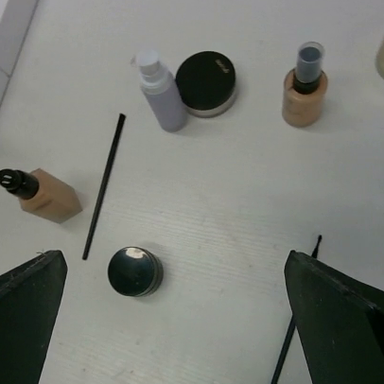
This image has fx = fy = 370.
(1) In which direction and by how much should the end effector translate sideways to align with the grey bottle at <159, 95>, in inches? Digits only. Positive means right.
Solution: -0.5
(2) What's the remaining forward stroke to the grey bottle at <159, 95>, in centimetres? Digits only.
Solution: 20.7
